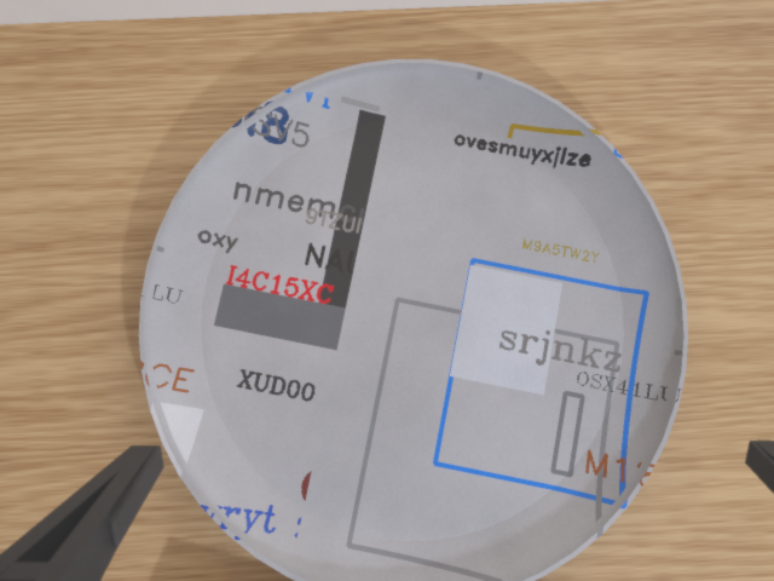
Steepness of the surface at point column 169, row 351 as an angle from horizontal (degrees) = 27
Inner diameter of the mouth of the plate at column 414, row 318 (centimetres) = 17.8
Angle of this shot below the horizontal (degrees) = 83
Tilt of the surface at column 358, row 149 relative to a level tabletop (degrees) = 0
